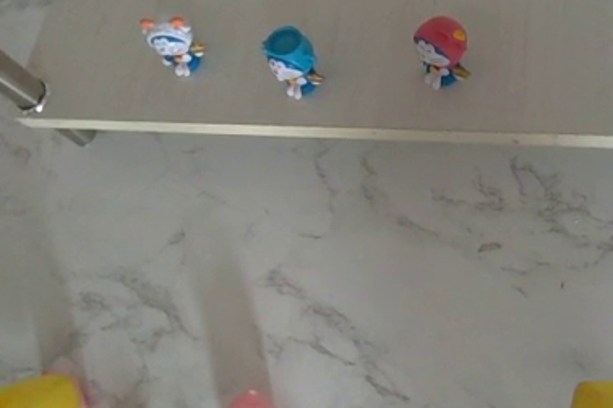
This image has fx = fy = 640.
The blue toy at (291,60) width (centimeters)? No need to be exact. -> Looks like 3 cm.
Can you estimate how wide the whitish-blue toy at (174,44) actually is (centimeters)? No need to be exact. -> Probably around 3 cm.
How far apart, point to point, are the red toy at (440,51) and the blue toy at (291,60) (centimeters)? No need to be exact. -> Estimated: 9 cm.
